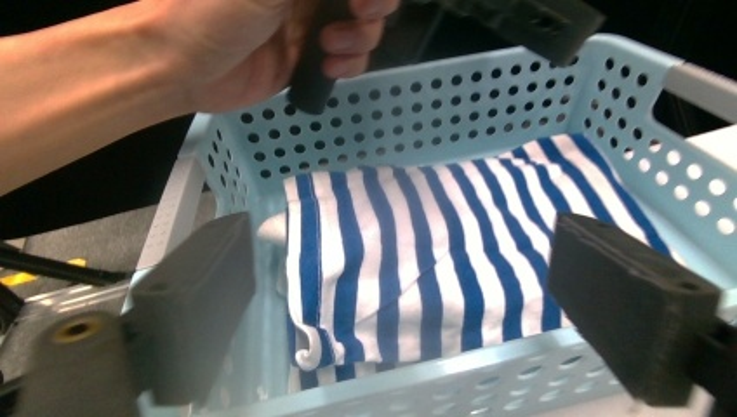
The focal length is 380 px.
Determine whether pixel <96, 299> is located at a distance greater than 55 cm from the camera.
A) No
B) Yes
B
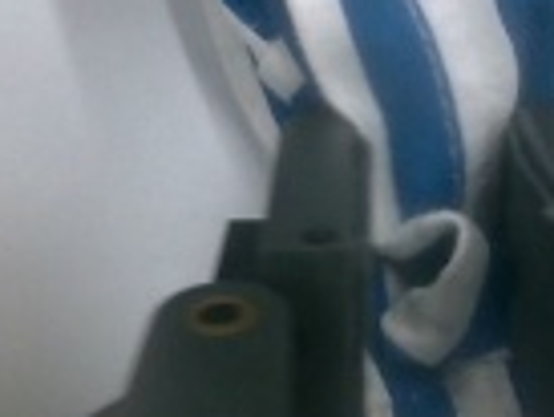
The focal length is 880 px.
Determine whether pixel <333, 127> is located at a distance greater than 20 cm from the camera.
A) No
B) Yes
A
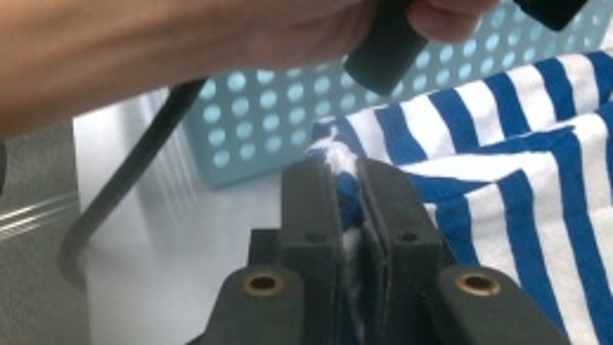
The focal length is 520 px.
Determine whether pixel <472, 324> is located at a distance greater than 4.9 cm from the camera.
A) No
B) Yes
B
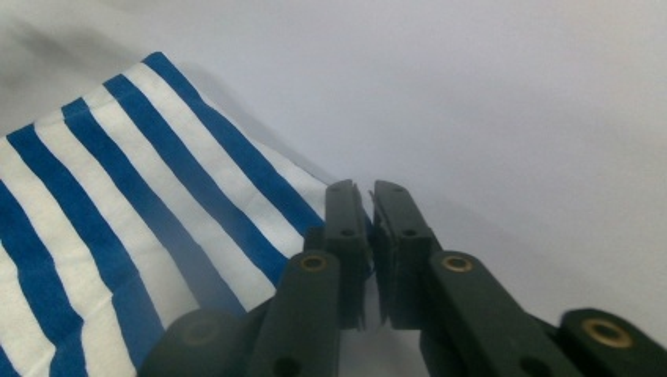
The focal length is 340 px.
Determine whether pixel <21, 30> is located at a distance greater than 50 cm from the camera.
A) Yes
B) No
B
